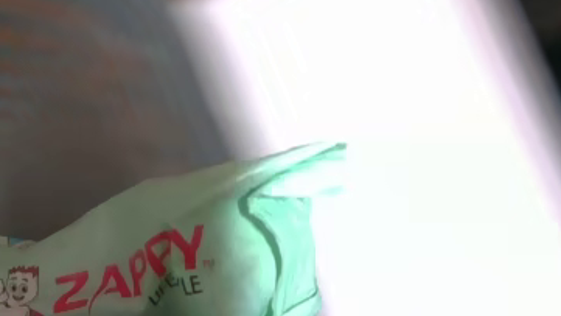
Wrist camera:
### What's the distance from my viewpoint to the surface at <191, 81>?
Close to 0.44 metres.

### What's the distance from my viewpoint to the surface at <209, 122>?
Close to 0.44 metres.

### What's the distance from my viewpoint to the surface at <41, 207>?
Close to 0.34 metres.

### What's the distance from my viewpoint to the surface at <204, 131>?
Close to 0.43 metres.

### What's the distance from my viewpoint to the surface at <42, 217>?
Close to 0.34 metres.

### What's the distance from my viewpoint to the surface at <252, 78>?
Close to 0.51 metres.

